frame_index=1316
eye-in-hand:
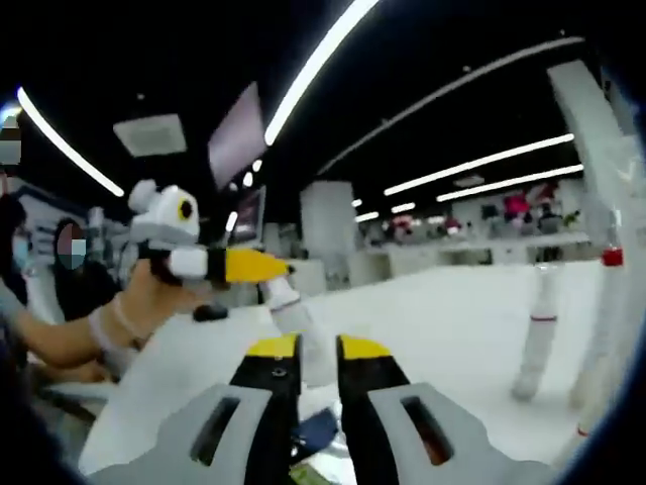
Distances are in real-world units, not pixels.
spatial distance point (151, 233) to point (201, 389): 0.19 meters
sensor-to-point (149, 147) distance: 1.99 meters
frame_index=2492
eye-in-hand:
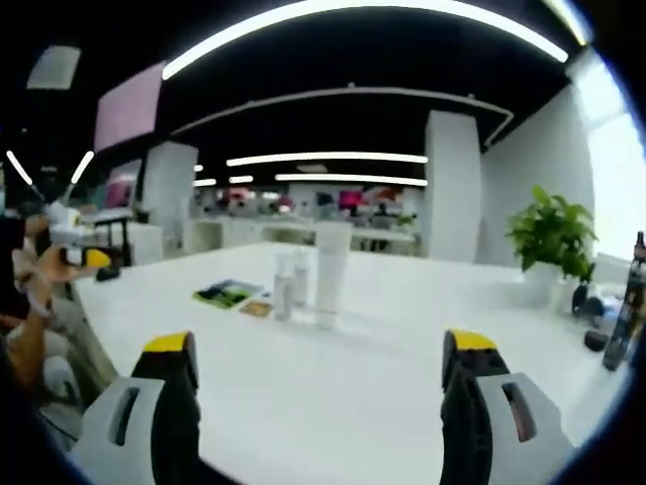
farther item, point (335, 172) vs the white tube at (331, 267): point (335, 172)
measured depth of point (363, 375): 0.24 meters
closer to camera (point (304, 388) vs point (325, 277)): point (304, 388)
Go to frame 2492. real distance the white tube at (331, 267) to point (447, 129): 2.97 meters
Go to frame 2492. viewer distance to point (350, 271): 0.79 meters
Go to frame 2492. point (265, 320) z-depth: 0.38 meters
